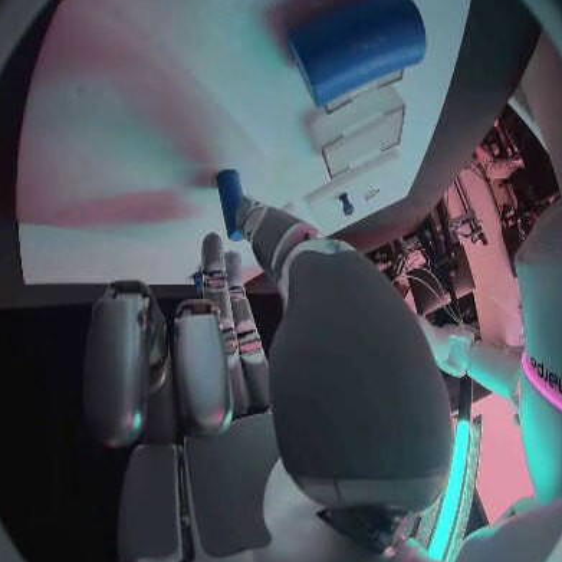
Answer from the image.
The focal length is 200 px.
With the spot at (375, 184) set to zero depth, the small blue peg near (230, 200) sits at -10.4 centimetres.
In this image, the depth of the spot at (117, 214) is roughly 11.2 centimetres.
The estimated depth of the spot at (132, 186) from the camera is 10.2 centimetres.
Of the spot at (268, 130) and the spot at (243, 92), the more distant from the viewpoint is the spot at (268, 130).
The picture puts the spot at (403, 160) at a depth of 19.2 centimetres.
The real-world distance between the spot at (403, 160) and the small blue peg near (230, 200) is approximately 21.0 centimetres.
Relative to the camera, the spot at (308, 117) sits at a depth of 11.5 centimetres.
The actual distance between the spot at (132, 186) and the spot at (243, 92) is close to 8.5 centimetres.
